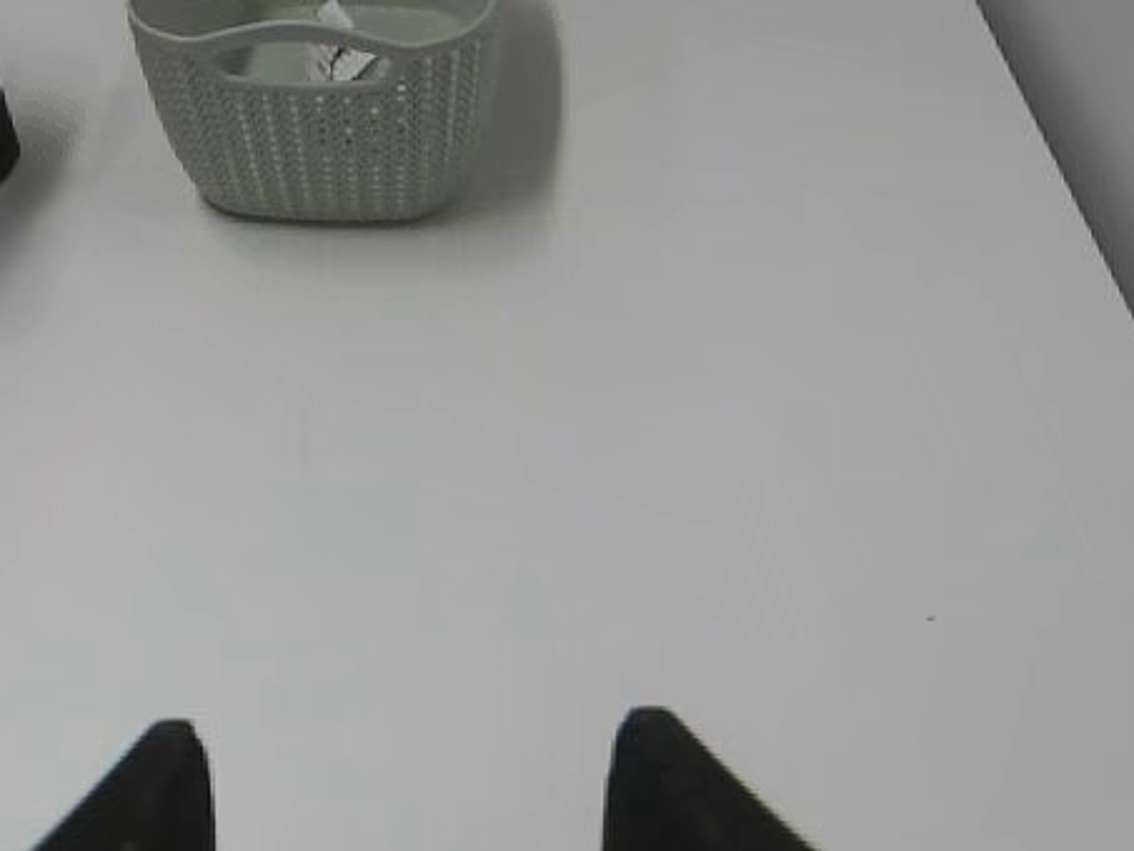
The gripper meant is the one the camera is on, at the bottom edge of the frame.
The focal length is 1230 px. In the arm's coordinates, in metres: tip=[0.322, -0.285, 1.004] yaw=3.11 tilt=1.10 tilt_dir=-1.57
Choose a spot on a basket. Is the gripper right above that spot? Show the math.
Basket: pixel (279, 143)
Going straight down, the gripper lands: below the picture
Gap right in the picture ≈ -0.056 m
Gap up in the picture ≈ 0.376 m
Picture right, in the arm's axes = (cos(yaw), sin(yaw)) = (cos(3.11), sin(3.11)) = (-1.000, 0.032)
Picture up, in the arm's axes = (-sin(yaw), cos(yaw)) = (-0.032, -1.000)
Move = gap right × picture right + gap up × picture up = -0.056 × (-1.000, 0.032) + 0.376 × (-0.032, -1.000) = (0.044, -0.378) m
Target = tip + move = (0.322, -0.285) + (0.044, -0.378) = (0.366, -0.663) m
Distance to move = √(0.044² + (-0.378)²) = 0.381 m
Lined up (within 0.02 m)? 0.381 ≥ 0.02, so no
